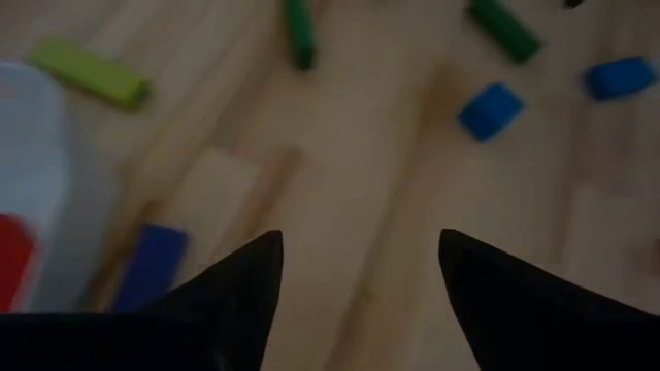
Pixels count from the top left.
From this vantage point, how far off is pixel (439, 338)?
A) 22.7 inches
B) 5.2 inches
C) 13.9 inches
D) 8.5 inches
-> D
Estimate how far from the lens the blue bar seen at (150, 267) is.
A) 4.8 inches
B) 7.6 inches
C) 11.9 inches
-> B
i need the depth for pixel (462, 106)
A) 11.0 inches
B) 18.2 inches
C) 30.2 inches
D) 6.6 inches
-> A
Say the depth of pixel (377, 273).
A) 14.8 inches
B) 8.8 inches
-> B
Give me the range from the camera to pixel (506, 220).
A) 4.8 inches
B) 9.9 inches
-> B
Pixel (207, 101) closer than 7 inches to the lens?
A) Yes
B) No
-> B
